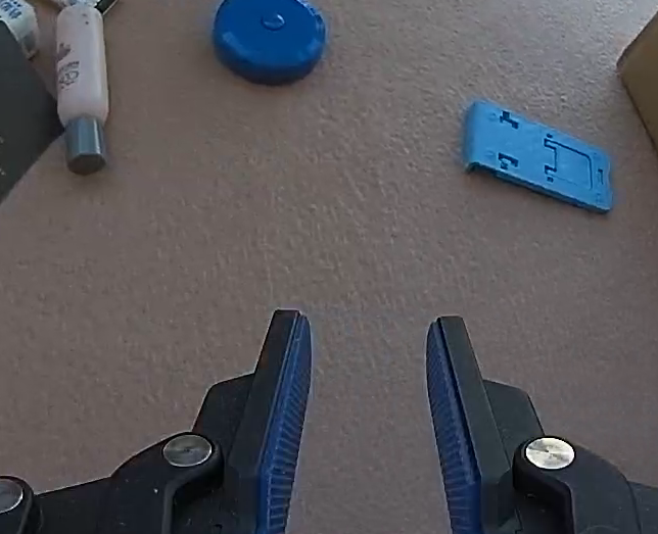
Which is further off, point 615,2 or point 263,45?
point 615,2
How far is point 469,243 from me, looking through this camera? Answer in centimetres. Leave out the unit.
24.8
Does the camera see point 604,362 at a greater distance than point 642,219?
nope
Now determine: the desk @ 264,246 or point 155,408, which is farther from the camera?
desk @ 264,246
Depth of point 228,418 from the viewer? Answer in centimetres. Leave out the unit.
8.9
